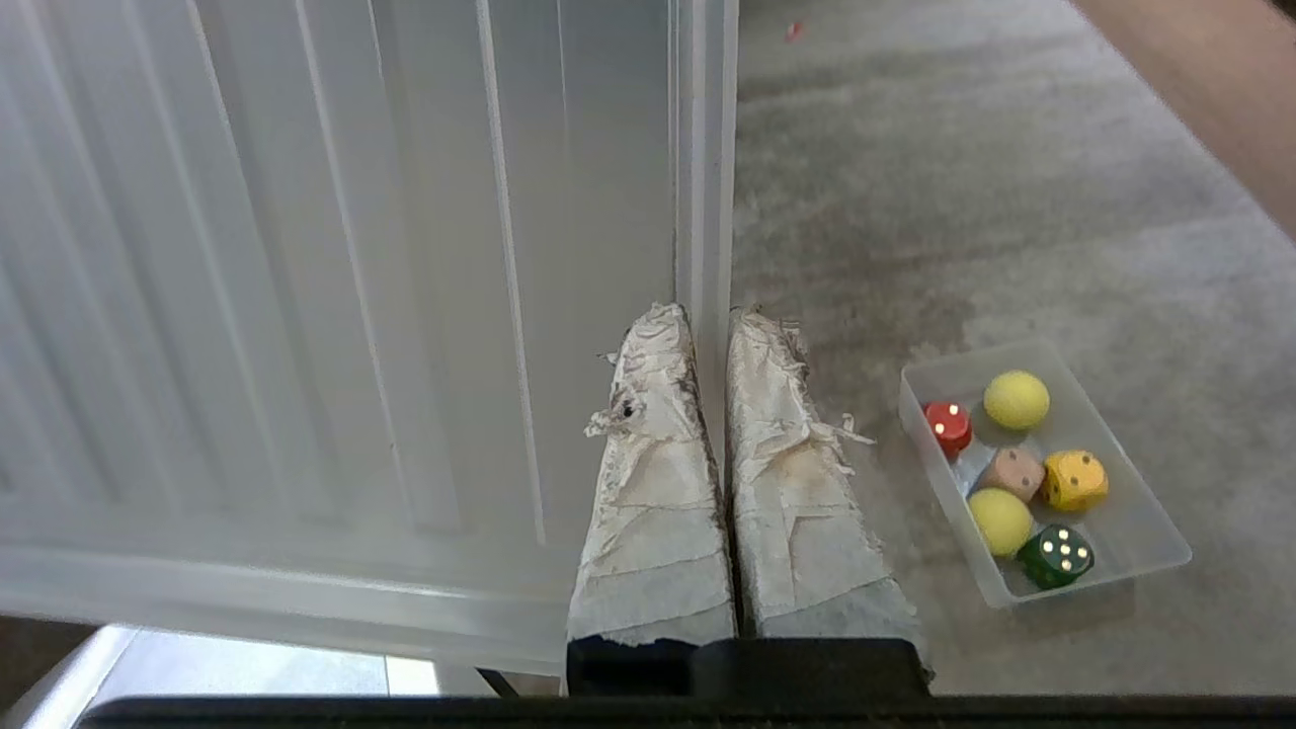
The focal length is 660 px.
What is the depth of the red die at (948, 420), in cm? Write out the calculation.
Real size ≈ 5.5 cm
Edges: (939, 402), (963, 448)
Size in the image = √((963 − 939)² + (448 − 402)²) = 52 px
Depth = focal length × real size ÷ size in the image = 660 × 5.5 ÷ 52 = 69.8 cm
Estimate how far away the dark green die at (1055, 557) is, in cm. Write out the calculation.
Real size ≈ 6.4 cm
Edges: (1030, 579), (1081, 536)
Size in the image = √((1081 − 1030)² + (579 − 536)²) = 67 px
Depth = focal length × real size ÷ size in the image = 660 × 6.4 ÷ 67 = 63.0 cm
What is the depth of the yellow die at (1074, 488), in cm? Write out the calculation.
Real size ≈ 6.1 cm
Edges: (1074, 451), (1074, 510)
Size in the image = 510 − 451 = 59 px
Depth = focal length × real size ÷ size in the image = 660 × 6.1 ÷ 59 = 68.2 cm
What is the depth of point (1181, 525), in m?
0.688
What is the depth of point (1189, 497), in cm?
70.2
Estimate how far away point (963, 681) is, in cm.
62.3
